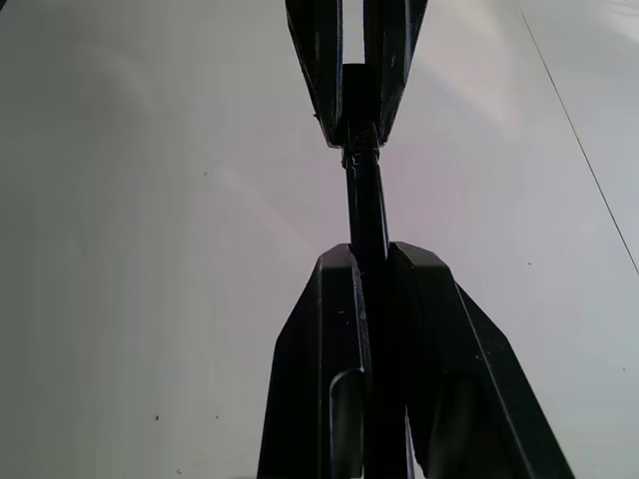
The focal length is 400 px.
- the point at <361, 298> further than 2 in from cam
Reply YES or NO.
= YES.
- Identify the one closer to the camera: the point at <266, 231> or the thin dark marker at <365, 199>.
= thin dark marker at <365, 199>
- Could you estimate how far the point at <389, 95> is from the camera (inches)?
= 4.0
